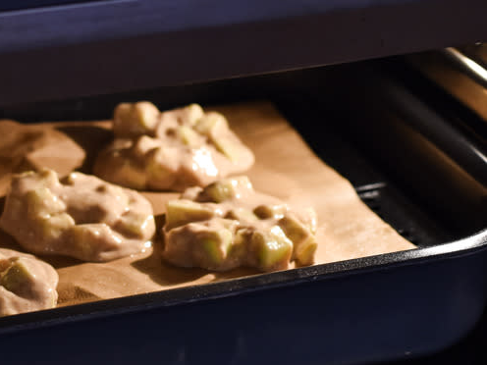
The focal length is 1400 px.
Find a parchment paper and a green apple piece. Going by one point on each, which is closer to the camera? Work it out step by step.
Parchment paper: at (71, 151), depth ≈ 81.7 cm
Green apple piece: at (186, 212), depth ≈ 72.9 cm
Comparison: 72.9 < 81.7
Closer to the camera: green apple piece
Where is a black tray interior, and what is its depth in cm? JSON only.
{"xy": [241, 89], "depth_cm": 87.1}
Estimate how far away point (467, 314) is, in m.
0.657
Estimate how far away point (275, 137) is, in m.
0.832
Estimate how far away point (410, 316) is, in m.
0.642
